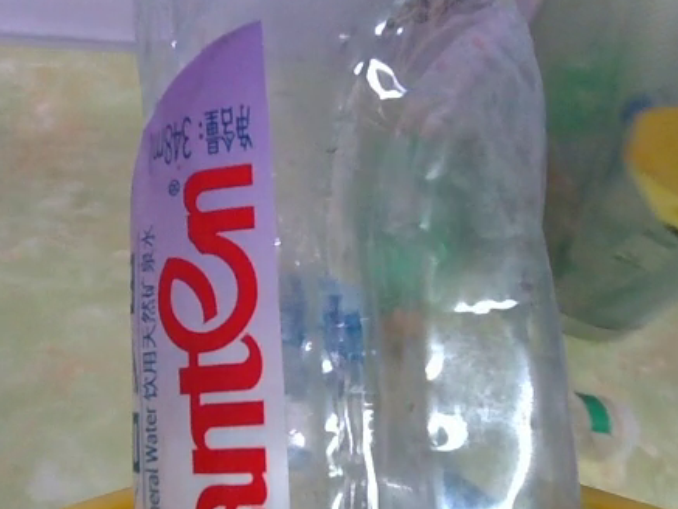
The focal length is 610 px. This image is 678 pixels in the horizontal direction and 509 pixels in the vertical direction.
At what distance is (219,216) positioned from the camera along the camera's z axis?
5.4 cm

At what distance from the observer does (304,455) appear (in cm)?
5.0

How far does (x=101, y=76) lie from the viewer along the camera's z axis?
0.438 m

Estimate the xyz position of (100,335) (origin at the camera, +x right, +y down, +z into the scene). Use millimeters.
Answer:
(-121, 41, 309)

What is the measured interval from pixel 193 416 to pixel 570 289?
41.1cm

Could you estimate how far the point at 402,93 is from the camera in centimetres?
6.1

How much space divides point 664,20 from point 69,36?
396 millimetres

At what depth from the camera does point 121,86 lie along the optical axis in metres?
0.440

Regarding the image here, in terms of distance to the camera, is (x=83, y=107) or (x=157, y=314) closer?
(x=157, y=314)

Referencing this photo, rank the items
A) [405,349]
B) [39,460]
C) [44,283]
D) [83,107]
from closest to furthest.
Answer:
[405,349], [39,460], [44,283], [83,107]

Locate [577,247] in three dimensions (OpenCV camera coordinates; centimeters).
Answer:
(15.9, -0.5, 40.2)

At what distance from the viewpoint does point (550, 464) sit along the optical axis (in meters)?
0.058

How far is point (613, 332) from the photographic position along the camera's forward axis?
0.455 meters

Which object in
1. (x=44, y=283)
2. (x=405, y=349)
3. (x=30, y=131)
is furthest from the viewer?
(x=30, y=131)

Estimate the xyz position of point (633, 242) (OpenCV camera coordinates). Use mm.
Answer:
(188, -7, 382)

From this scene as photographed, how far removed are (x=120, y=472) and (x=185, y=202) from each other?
9.92 inches

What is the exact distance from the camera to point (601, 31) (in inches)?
13.68

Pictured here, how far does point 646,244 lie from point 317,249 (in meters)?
0.381

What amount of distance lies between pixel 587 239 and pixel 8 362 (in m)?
0.340

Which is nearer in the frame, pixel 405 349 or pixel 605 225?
pixel 405 349

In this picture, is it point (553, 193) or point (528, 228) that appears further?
point (553, 193)

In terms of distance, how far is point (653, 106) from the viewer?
33.4 centimetres
